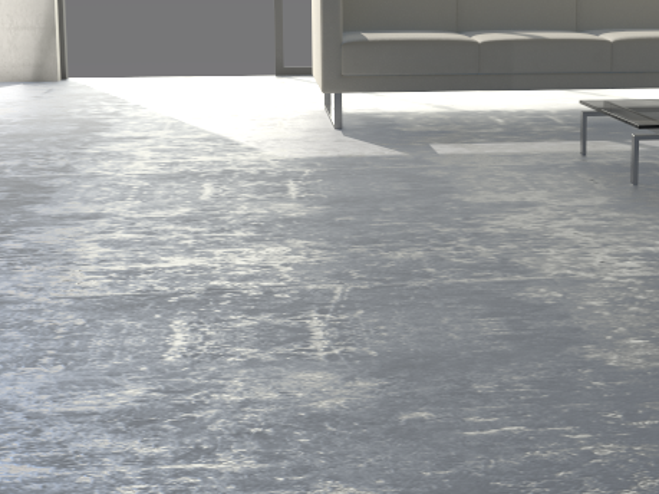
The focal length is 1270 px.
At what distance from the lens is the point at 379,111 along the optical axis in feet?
19.3

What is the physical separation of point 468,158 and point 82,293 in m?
2.03

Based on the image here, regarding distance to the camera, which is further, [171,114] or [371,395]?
[171,114]

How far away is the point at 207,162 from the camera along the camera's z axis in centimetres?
444

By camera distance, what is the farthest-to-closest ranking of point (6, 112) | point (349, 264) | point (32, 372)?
1. point (6, 112)
2. point (349, 264)
3. point (32, 372)

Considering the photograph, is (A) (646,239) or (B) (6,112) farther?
(B) (6,112)

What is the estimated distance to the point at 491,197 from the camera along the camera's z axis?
372 cm

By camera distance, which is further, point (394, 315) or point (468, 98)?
point (468, 98)

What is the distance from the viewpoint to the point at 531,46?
17.1 feet

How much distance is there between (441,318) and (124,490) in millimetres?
917

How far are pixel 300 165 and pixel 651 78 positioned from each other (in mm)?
1795

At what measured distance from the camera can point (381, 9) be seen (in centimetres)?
575

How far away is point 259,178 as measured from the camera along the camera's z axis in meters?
4.10

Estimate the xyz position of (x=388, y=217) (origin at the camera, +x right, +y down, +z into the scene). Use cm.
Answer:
(16, -8, 346)

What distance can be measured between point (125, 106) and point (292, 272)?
3.48 metres

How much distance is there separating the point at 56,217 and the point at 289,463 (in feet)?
6.25

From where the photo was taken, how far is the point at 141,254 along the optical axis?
3.07 metres

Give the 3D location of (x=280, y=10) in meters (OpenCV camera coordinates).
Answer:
(-0.29, -1.42, 7.64)

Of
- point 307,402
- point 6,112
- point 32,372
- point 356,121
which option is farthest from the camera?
point 6,112

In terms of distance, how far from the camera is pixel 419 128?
527cm

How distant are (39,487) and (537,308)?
3.74 feet

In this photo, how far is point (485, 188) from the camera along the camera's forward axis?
386cm

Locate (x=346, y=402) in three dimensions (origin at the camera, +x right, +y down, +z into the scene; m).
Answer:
(0.03, 0.24, 2.03)
